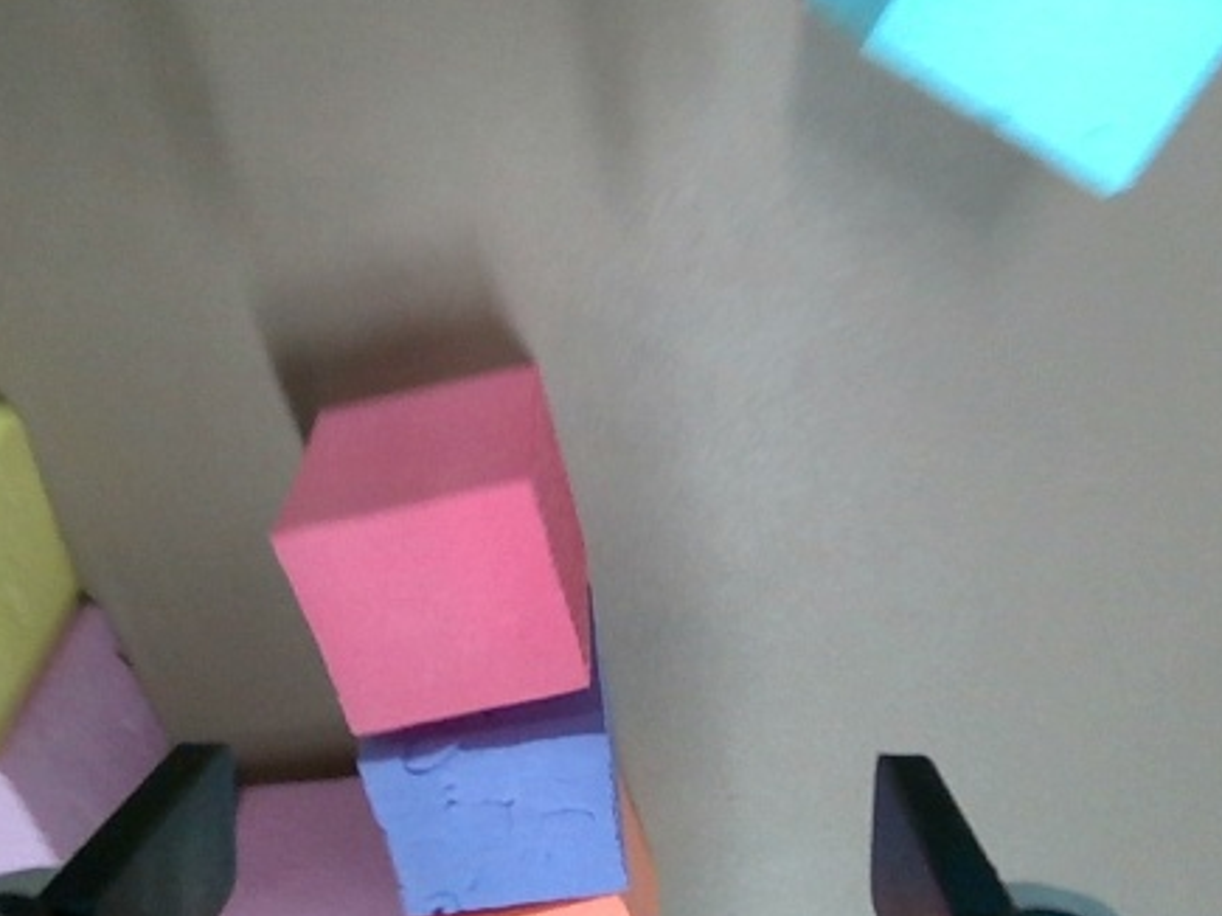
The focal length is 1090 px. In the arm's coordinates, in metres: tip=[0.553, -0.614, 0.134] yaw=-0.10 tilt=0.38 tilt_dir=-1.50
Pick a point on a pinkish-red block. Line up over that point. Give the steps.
Pinkish-red block: at (431, 540)
Spot straight below the gripper: (548, 516)
Offset right in the image ≈ -0.025 m
Offset up in the image ≈ -0.002 m
Image right, in the arm's axes = (cos(yaw), sin(yaw)) = (cos(-0.10), sin(-0.10)) = (0.995, -0.100)
Image up, in the arm's axes = (-sin(yaw), cos(yaw)) = (0.100, 0.995)
Move = offset right · image right + offset up · image up = -0.025 · (0.995, -0.100) + (-0.002) · (0.100, 0.995) = (-0.025, 0.001) m
Goal = tip + move = (0.553, -0.614) + (-0.025, 0.001) = (0.528, -0.613) m
Length of the move = √((-0.025)² + 0.001²) = 0.025 m
Lined up to begin with (within 0.02 m)? 0.025 ≥ 0.02, so no
